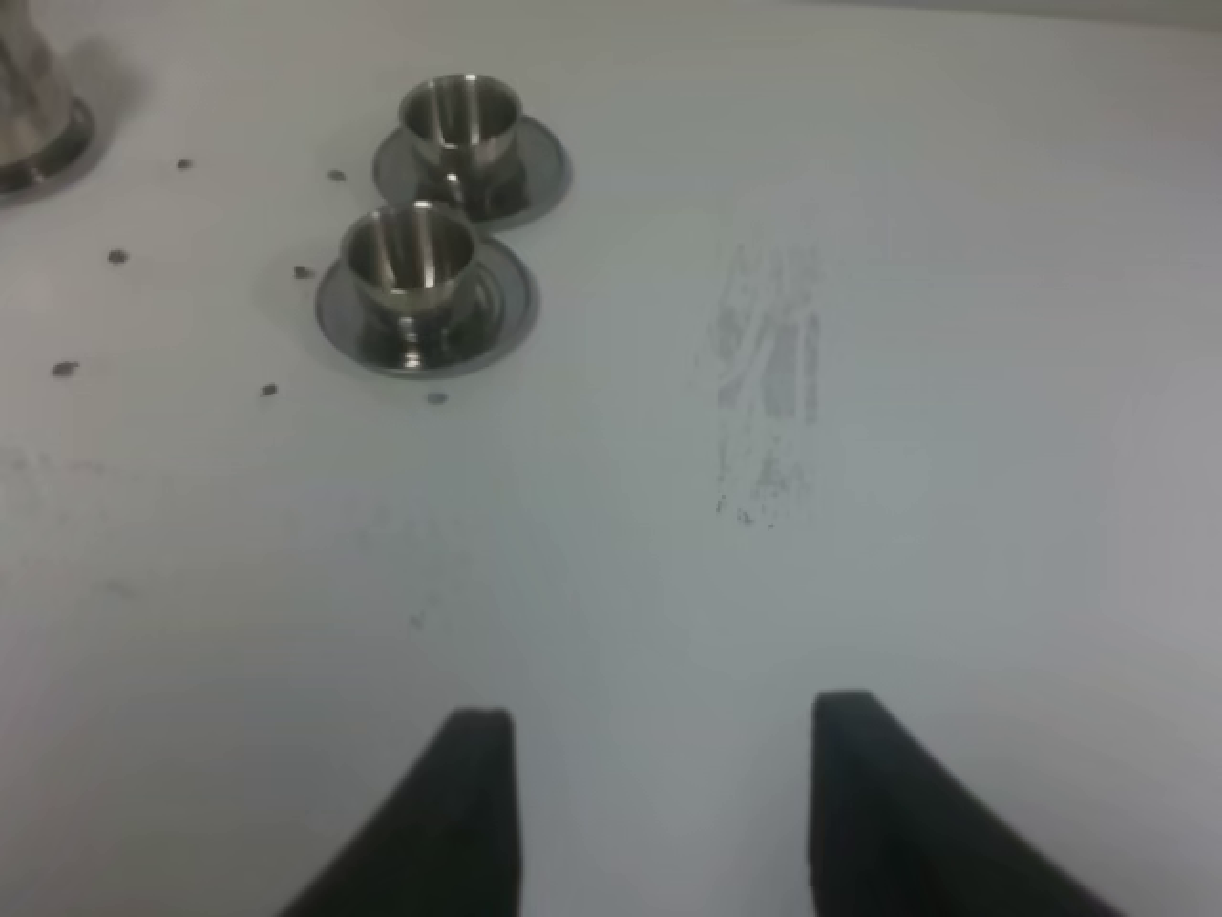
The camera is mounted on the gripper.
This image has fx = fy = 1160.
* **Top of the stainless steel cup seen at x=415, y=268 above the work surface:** 4.0 centimetres
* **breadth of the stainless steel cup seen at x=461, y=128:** 5.5 centimetres
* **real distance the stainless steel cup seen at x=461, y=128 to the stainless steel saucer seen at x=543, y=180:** 4.7 centimetres
